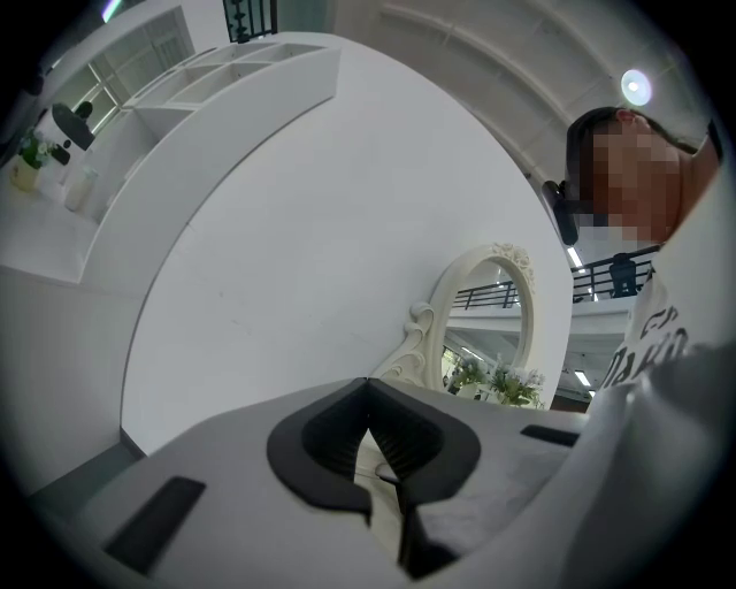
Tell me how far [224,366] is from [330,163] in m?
0.703

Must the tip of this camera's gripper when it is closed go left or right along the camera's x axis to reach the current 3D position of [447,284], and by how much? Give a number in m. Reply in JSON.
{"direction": "right", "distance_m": 0.231}

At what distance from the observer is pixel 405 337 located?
48.2cm

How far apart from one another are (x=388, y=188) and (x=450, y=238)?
27.3 centimetres

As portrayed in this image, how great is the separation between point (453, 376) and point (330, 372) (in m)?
0.425

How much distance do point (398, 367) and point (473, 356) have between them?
327mm

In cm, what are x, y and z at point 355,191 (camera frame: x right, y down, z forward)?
(-3.5, -33.0, 50.5)

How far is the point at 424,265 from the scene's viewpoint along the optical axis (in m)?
0.520

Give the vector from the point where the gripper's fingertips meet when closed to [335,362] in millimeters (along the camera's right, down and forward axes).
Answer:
(-91, 126, 329)

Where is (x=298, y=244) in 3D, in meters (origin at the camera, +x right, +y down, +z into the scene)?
(-0.189, -0.140, 0.454)

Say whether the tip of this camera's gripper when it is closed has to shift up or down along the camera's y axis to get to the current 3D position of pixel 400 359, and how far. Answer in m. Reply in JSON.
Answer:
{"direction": "down", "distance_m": 0.115}

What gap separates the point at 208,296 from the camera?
390mm

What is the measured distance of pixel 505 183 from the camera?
69.3cm

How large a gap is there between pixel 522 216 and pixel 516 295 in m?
0.453

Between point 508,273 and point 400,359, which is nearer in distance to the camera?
point 400,359

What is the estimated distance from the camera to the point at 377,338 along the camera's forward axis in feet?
1.534

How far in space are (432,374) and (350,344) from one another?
0.794 ft

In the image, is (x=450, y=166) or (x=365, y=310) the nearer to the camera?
(x=365, y=310)

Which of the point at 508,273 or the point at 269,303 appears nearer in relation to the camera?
the point at 269,303

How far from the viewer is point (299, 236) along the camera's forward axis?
0.457 metres

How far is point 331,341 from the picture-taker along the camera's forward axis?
0.444 metres

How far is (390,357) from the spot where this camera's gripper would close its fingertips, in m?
0.364

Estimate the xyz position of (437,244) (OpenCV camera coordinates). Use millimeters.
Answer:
(233, -167, 539)

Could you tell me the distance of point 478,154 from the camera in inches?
26.79

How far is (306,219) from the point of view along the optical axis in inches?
18.35
